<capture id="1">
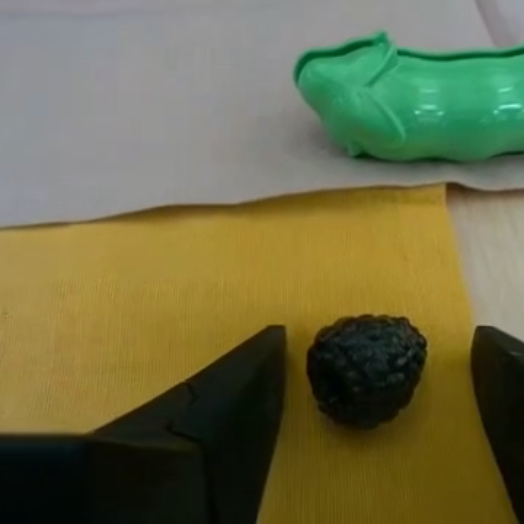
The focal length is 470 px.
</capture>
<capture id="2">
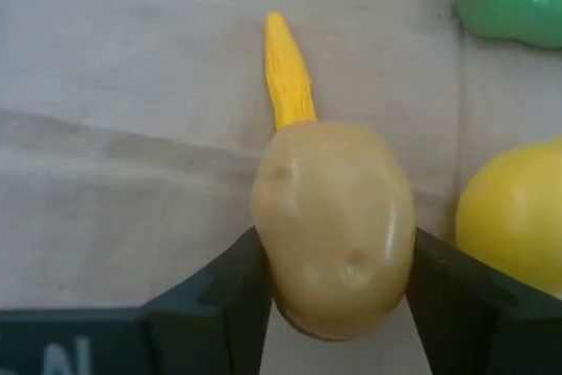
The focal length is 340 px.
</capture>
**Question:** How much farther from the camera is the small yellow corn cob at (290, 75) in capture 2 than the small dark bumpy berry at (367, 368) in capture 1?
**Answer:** 3.3 cm

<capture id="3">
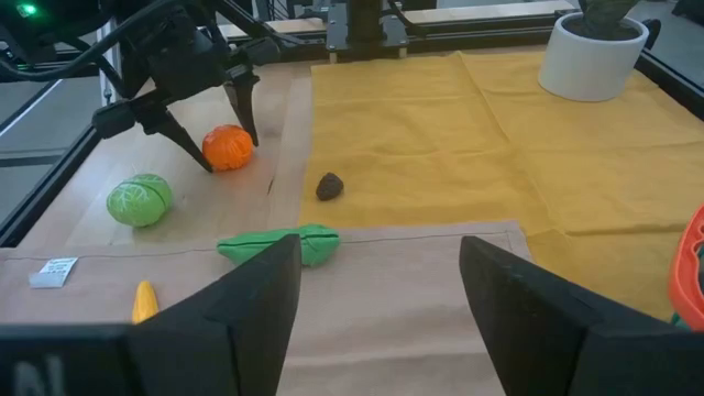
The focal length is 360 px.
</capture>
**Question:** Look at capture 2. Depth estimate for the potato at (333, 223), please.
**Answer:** approx. 8.2 cm

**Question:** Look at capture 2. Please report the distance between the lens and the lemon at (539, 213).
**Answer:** approx. 9.4 cm

